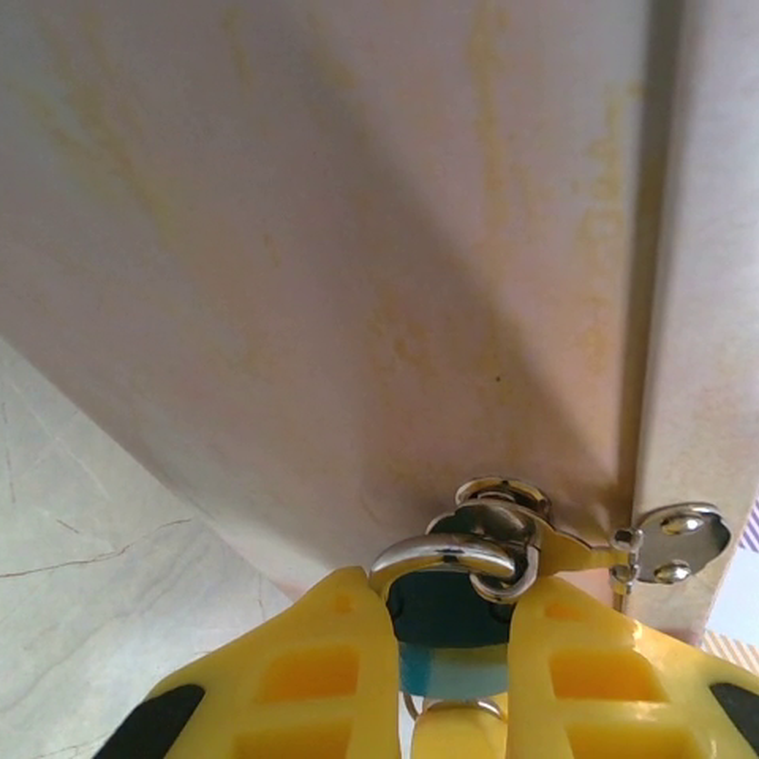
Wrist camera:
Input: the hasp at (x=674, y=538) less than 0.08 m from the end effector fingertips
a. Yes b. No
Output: a
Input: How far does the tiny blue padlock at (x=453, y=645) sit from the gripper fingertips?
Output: 0.006 m
